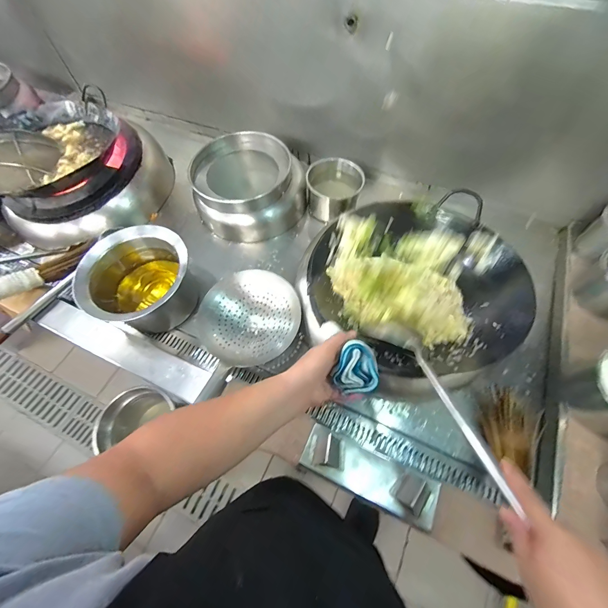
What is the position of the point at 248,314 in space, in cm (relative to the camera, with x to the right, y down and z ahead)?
(-14.8, 2.7, 79.1)

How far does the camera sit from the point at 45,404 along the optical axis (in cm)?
141.4

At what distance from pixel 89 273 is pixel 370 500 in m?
0.81

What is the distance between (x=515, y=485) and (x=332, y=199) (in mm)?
786

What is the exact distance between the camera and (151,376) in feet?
2.27

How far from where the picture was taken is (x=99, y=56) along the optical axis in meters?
1.16

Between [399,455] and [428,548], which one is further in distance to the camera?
[428,548]

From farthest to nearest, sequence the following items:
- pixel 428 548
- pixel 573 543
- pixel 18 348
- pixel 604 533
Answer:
pixel 18 348 > pixel 428 548 > pixel 604 533 > pixel 573 543

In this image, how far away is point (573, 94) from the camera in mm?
668

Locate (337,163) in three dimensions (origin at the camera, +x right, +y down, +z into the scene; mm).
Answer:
(102, -432, 904)

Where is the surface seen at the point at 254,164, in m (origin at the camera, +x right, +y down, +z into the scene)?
(-0.166, -0.467, 0.987)

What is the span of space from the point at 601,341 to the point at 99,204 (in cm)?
138.1

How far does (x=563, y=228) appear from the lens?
2.848ft

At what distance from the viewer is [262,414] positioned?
0.40 meters

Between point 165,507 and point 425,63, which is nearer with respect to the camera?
point 165,507

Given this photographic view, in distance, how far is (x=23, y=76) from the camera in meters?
1.21

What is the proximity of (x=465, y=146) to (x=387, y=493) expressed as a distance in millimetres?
918

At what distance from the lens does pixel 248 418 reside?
38.8 cm

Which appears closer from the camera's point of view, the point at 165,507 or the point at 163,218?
the point at 165,507

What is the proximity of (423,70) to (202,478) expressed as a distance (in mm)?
978

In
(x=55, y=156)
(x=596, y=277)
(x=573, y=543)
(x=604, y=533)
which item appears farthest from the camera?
(x=55, y=156)

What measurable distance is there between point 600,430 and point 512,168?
0.66 metres

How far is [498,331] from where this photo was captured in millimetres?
576
